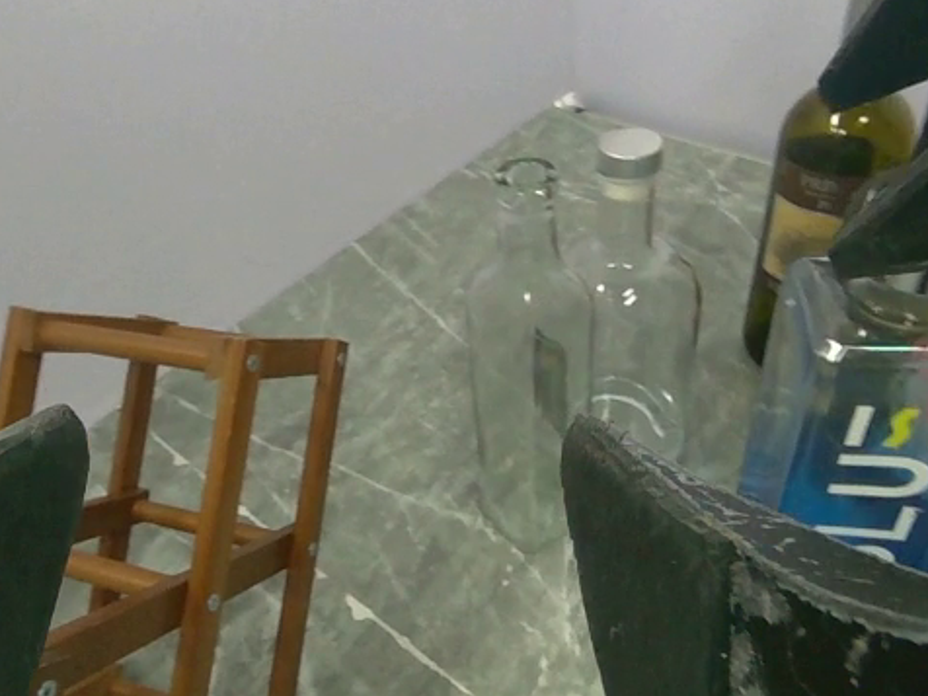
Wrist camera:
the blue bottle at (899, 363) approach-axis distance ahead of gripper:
7 cm
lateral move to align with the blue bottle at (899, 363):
right 17 cm
